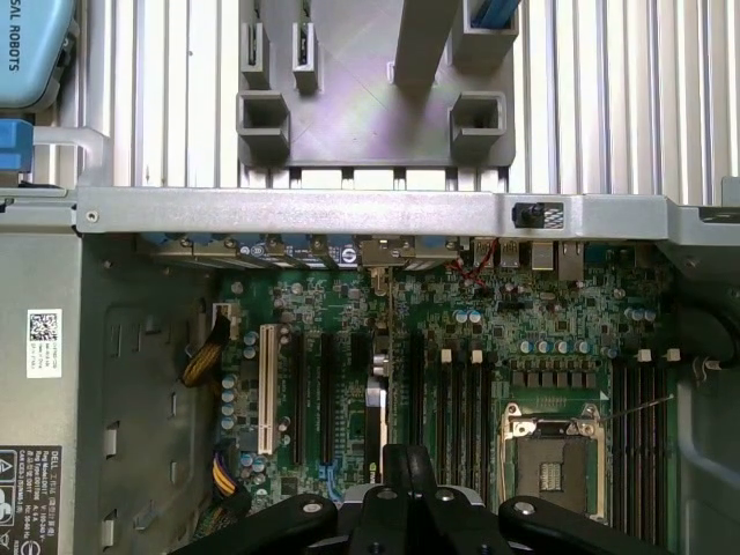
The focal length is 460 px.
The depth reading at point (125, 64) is 34.7 cm.
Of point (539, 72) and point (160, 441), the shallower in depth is point (160, 441).
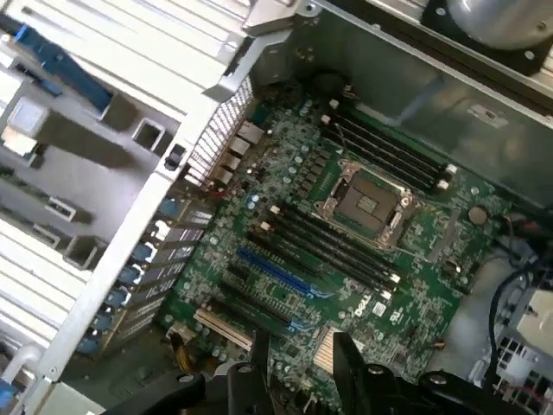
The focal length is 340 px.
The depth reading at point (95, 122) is 41.4 cm.
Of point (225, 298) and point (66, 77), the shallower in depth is point (66, 77).
